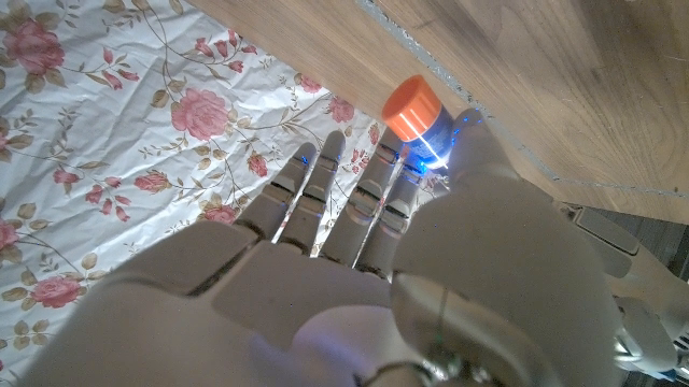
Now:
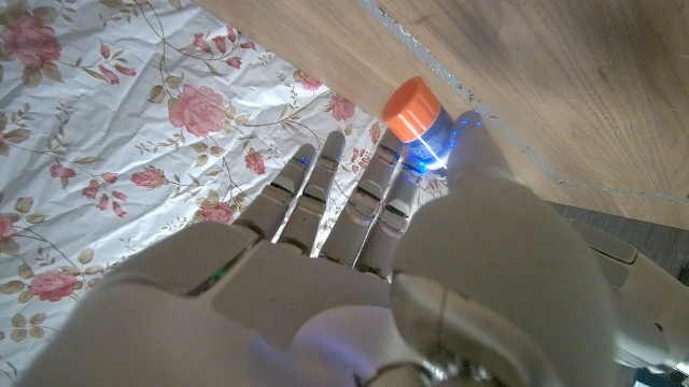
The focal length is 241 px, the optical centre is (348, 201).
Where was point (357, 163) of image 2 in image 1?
[358, 164]
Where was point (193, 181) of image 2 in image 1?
[196, 184]
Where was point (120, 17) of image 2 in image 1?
[122, 23]
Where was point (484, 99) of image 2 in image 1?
[483, 99]
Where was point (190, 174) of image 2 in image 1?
[192, 177]
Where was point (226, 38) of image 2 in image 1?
[228, 42]
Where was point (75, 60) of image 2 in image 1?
[79, 66]
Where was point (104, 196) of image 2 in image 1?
[108, 200]
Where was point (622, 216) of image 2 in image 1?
[613, 211]
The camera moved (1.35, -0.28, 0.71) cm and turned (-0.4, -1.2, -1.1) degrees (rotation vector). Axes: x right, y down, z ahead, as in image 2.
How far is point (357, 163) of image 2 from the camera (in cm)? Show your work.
In image 1: (358, 164)
Lens distortion: small
Corrected for the turn = (358, 164) rotated by (0.4, 1.2, 1.1) degrees = (364, 162)
Parallax in x = 364 − 357 = 7 px, too small to triangulate
Depth ≈ 55.0 cm
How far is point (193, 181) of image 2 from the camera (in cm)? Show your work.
In image 1: (196, 184)
Lens distortion: small
Corrected for the turn = (196, 184) rotated by (0.4, 1.2, 1.1) degrees = (203, 180)
Parallax in x = 203 − 193 = 10 px
Pixels from centre = 203 − 348 = -145 px
Depth = (focal length × move right − pixels from centre × move ahead) / parallax = (241 × 1.35 − (-145) × 0.71) / 10 = (325.35 − (-102.95)) / 10 = 428.3 / 10 = 42.8 cm
